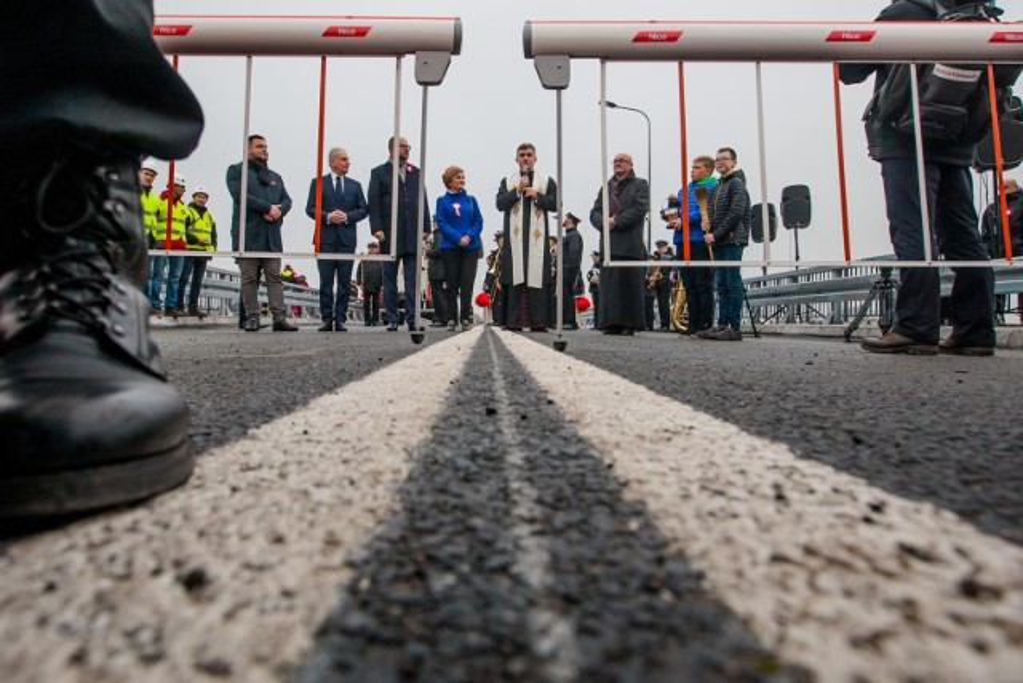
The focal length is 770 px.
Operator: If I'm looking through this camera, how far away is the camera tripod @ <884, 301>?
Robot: 4.69 metres
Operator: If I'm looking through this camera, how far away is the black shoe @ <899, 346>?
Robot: 2.79 metres
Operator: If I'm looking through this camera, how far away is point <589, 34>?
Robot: 2.77 metres
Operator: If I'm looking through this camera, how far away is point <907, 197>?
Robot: 2.78 metres
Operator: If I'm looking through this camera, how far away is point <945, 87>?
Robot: 2.72 metres
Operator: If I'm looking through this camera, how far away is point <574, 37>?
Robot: 2.77 metres
